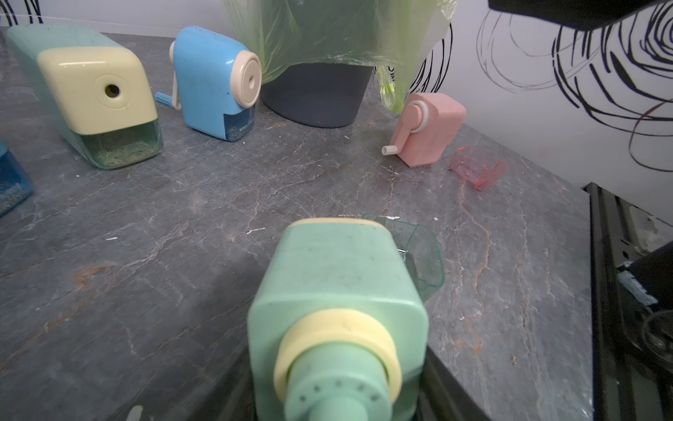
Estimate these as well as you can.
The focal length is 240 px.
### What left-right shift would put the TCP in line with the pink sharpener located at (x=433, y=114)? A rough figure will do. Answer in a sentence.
My estimate is 12 cm to the right.

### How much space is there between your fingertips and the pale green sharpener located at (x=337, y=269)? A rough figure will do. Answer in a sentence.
The gap is 4 cm.

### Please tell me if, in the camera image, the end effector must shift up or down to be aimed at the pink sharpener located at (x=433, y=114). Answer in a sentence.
Nudge it up.

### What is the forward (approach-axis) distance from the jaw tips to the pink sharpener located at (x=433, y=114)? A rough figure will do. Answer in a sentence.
I'd say 24 cm.

